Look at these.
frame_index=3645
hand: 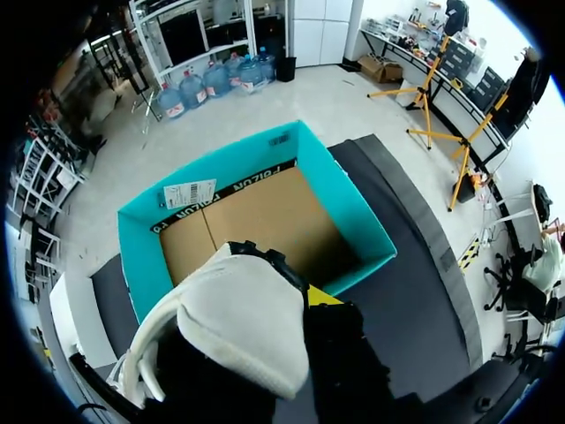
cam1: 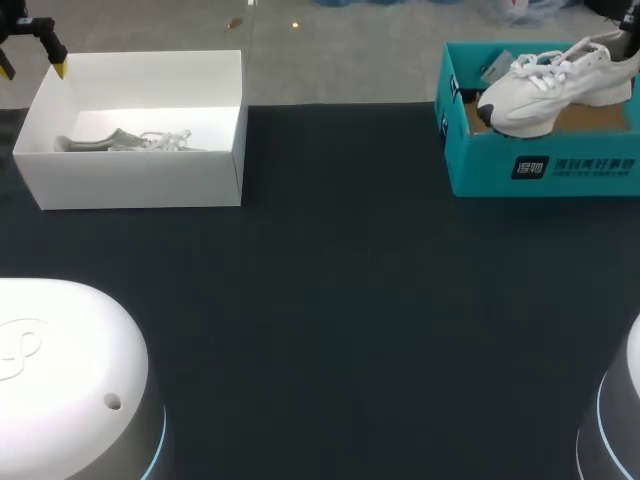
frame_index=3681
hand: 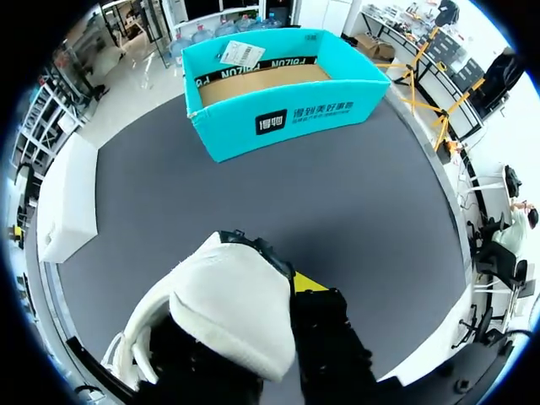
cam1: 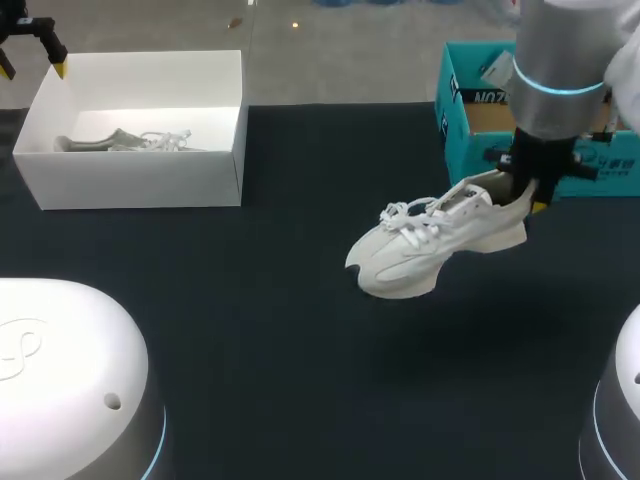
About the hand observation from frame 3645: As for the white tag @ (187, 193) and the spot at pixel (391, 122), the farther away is the spot at pixel (391, 122).
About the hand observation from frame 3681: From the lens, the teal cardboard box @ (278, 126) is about 31.1 centimetres away.
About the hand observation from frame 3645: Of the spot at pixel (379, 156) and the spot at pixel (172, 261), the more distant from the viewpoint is the spot at pixel (379, 156).
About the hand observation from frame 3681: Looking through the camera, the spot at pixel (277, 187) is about 34.6 centimetres away.
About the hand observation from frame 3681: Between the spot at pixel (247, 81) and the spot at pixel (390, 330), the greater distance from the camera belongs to the spot at pixel (247, 81).
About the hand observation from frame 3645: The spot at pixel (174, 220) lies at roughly 37.3 centimetres from the camera.
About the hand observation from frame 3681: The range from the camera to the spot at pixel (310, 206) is 34.3 centimetres.
